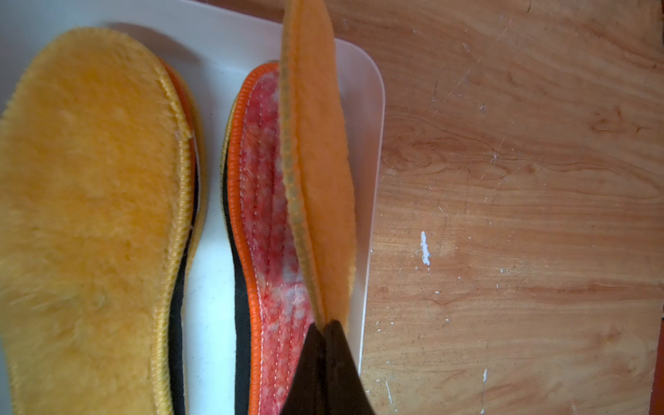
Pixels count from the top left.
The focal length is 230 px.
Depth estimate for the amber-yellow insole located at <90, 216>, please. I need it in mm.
105 millimetres.
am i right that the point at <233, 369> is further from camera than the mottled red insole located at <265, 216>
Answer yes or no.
Yes.
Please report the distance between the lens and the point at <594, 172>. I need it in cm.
24.9 centimetres.
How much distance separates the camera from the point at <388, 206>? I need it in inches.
7.3 inches.
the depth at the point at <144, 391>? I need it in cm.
11.6 centimetres.
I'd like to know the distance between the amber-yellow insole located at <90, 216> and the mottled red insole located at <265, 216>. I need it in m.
0.078 metres.
